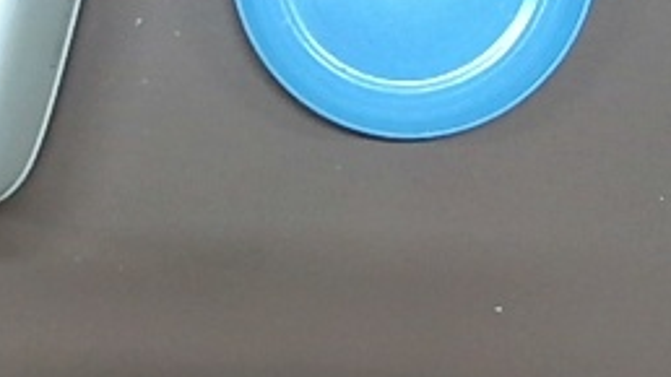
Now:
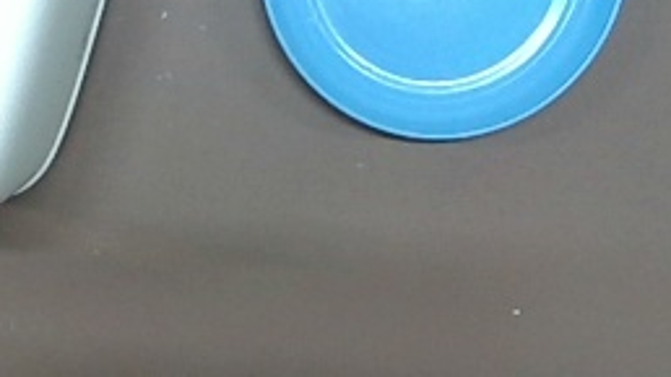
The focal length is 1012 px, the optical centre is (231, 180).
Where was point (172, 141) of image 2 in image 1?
[150, 147]
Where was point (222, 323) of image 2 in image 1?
[205, 327]
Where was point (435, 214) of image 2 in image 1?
[414, 213]
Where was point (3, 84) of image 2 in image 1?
out of view
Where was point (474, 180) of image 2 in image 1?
[452, 178]
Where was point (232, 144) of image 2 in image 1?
[210, 148]
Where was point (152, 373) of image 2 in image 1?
out of view
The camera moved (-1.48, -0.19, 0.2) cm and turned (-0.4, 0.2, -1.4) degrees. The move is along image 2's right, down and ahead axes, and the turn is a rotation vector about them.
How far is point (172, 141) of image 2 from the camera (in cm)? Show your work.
Same point in image 1: (150, 147)
Lens distortion: small
Without the rotation = (150, 147) rotated by (0.4, -0.2, 1.4) degrees = (147, 138)
Disparity in x = 147 - 172 = -25 px
Pixels from centre = 147 - 231 = -84 px
Depth = (focal length · move right - pixels from centre · move ahead) / disparity = (1012 · (-1.48) - (-84) · 0.2) / (-25) = (-1497.76 - (-16.8)) / (-25) = -1480.96 / (-25) = 59.2 cm
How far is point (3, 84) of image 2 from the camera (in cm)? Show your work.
Same point in image 1: out of view, so can't triangulate
Depth ≈ 42.0 cm
